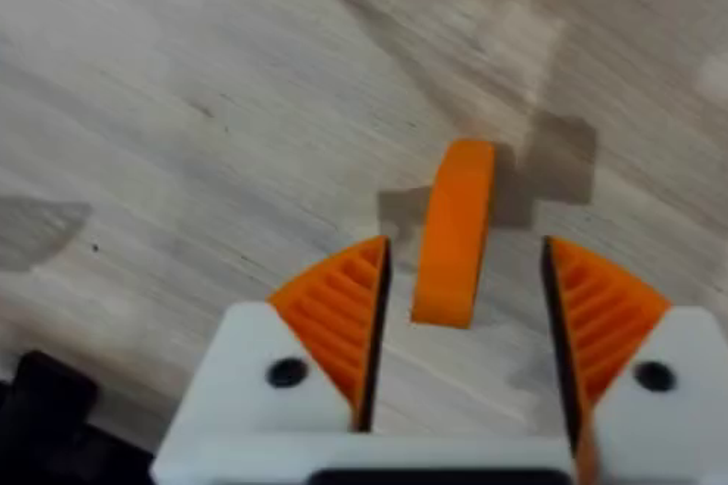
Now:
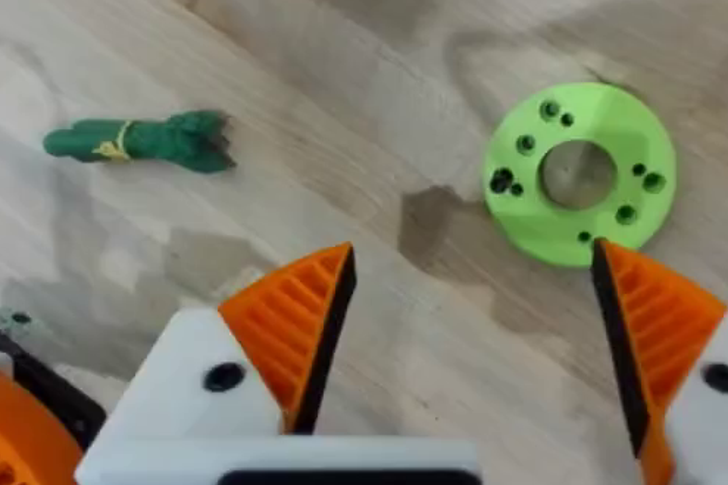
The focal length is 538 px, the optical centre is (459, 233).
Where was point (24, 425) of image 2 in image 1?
out of view
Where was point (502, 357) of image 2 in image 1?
[290, 20]
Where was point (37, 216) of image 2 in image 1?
out of view
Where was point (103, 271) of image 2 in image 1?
out of view
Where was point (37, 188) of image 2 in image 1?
out of view
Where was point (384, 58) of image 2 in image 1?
out of view
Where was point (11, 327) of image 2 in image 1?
out of view
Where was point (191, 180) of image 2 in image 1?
out of view
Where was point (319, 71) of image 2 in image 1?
out of view
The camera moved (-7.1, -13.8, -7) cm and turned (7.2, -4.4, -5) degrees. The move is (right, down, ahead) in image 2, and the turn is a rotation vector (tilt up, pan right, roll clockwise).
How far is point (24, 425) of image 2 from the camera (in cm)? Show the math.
Match in image 1: out of view, so can't triangulate
Depth ≈ 18.6 cm
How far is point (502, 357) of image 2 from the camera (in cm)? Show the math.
Match in image 1: (290, 20)
Lens distortion: small
Without the rotation = (290, 20) rotated by (-7.2, 4.4, 5) degrees = (355, 87)
Shift in y = 87 - 357 = -270 px
Pixels from centre = 87 - 233 = -146 px
Depth = (focal length * move down - pixels from centre * move ahead) / shift = (538 * (-13.8) - (-146) * (-7)) / (-270) = (-7424.4 - 1022) / (-270) = -8446.4 / (-270) = 31.3 cm
